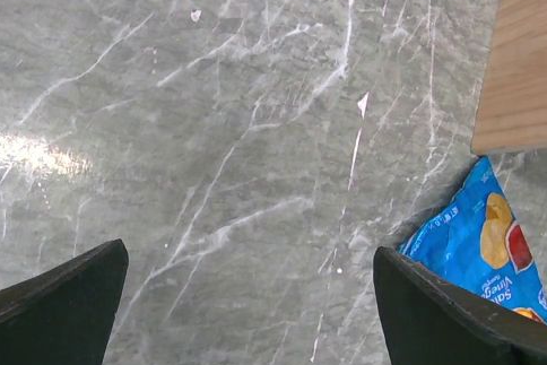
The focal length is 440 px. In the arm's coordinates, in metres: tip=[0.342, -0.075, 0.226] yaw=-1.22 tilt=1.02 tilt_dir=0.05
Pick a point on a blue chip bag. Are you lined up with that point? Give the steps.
Blue chip bag: pixel (474, 244)
Where the gripper would land if lowered vertically: (137, 240)
Error right in the image ≈ 0.315 m
Error up in the image ≈ -0.001 m
Image right, in the arm's axes = (cos(yaw), sin(yaw)) = (cos(-1.22), sin(-1.22)) = (0.344, -0.939)
Image up, in the arm's axes = (-sin(yaw), cos(yaw)) = (0.939, 0.344)
Move = error right × image right + error up × image up = 0.315 × (0.344, -0.939) + (-0.001) × (0.939, 0.344) = (0.107, -0.296) m
Goal = tip + move = (0.342, -0.075) + (0.107, -0.296) = (0.449, -0.371) m
Distance to move = √(0.107² + (-0.296)²) = 0.315 m
Lined up (within 0.02 m)? 0.315 ≥ 0.02, so no
